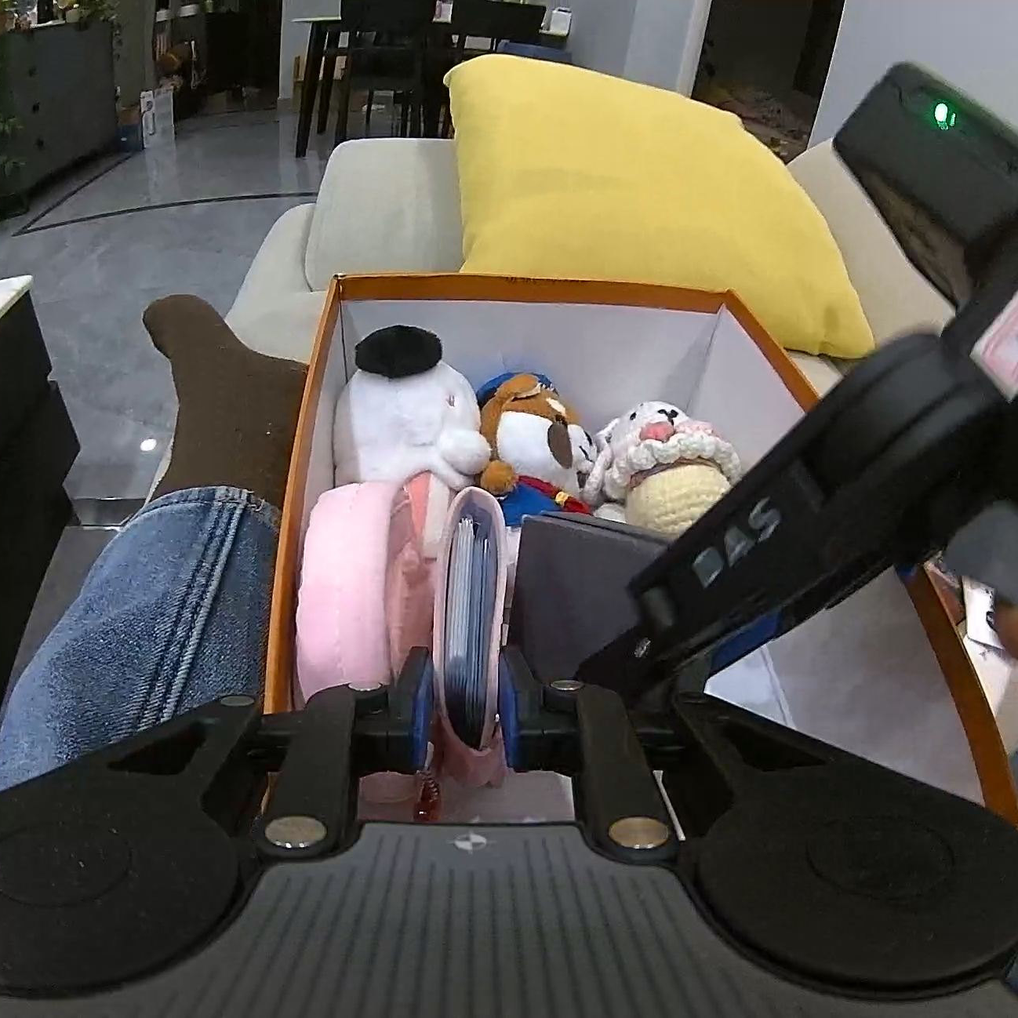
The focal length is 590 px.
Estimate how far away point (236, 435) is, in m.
0.296
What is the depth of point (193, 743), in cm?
8.1
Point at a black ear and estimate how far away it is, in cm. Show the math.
Pixel: (402, 350)
Opposite edges: (355, 351), (441, 351)
Size in pixels = 441 − 355 = 86 px
True size ≈ 3.8 cm
Distance = focal length × true size / size in pixels = 590 × 3.8 / 86 = 26.1 cm
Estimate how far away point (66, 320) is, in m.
1.210
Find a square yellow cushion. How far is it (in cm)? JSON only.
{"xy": [585, 173], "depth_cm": 44.7}
